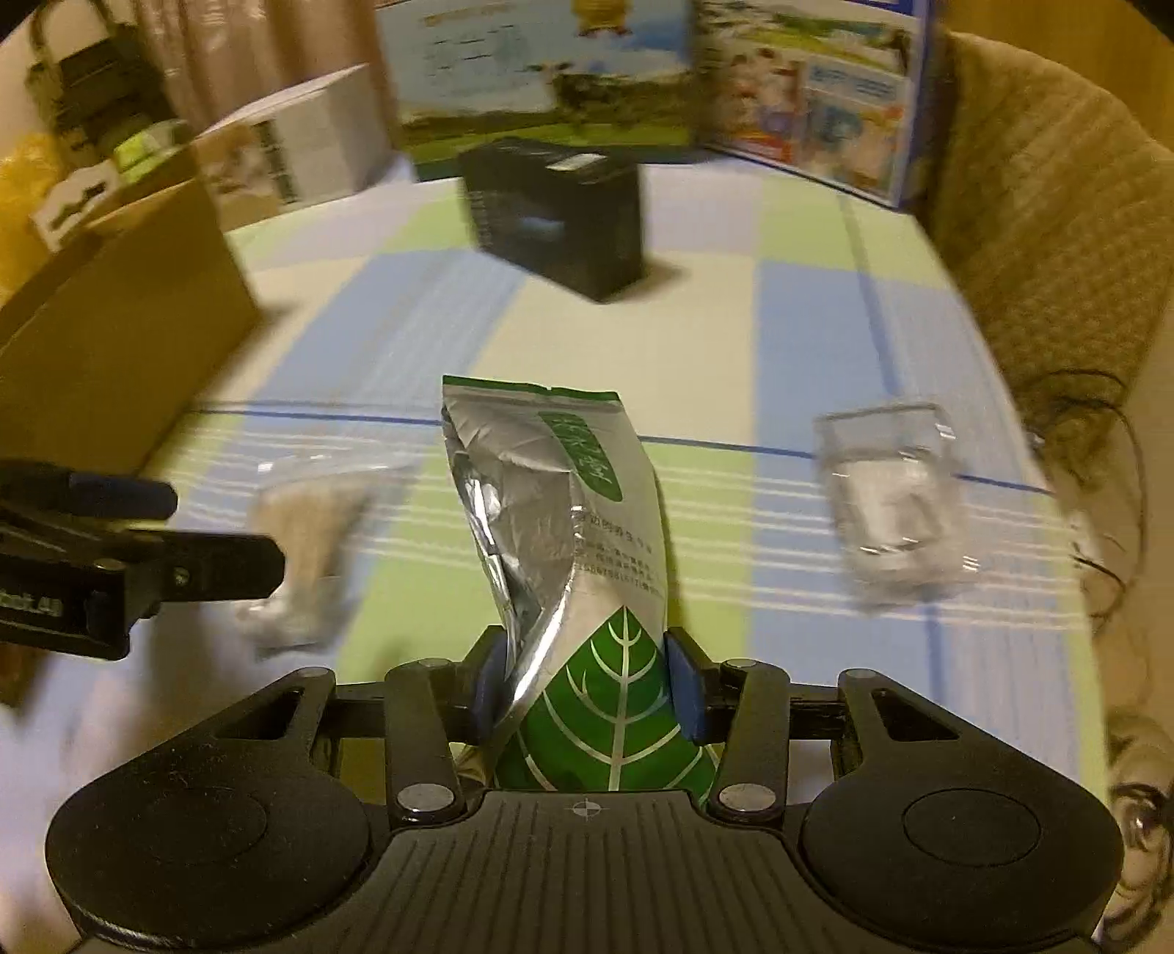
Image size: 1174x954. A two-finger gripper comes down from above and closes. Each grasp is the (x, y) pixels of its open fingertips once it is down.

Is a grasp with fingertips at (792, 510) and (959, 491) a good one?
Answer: Yes

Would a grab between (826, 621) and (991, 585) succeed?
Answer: No

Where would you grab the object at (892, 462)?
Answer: [[800, 514], [959, 502]]

